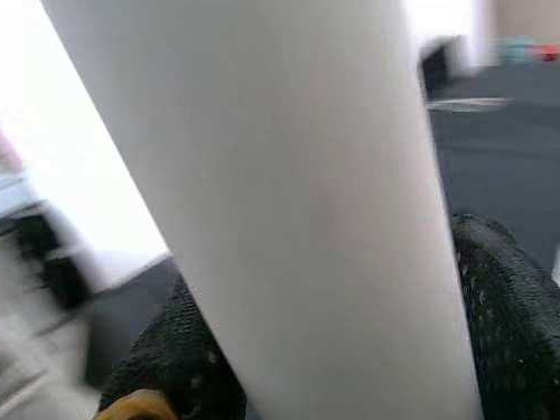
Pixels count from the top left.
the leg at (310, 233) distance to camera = 2.1in
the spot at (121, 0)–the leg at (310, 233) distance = 1.3in
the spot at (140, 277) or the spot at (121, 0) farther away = the spot at (140, 277)
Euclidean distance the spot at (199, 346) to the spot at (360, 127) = 1.4in
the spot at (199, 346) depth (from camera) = 2.5in
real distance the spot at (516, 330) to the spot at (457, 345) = 0.3in
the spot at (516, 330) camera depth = 2.3in
